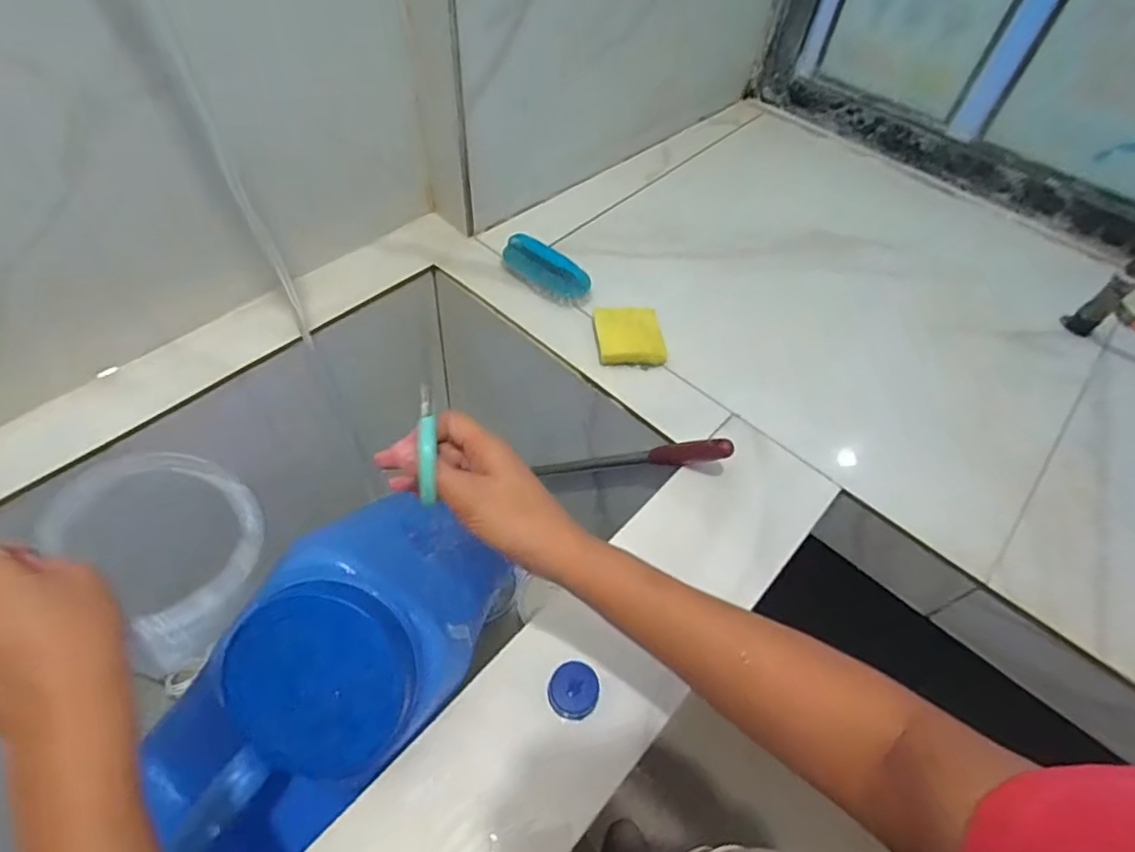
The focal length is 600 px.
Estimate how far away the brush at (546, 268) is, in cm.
71.8
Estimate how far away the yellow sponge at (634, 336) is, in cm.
66.9
